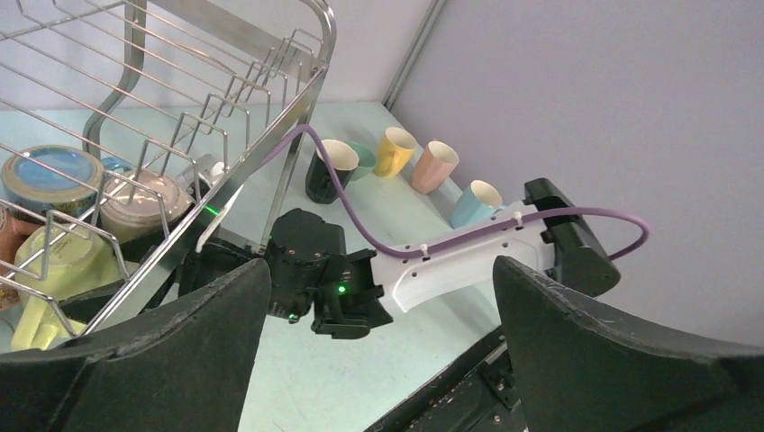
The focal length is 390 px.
the rack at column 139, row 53 sideways distance from gripper (inches) = left by 10.3
remaining gripper advance to the rack (inches) = 12.5
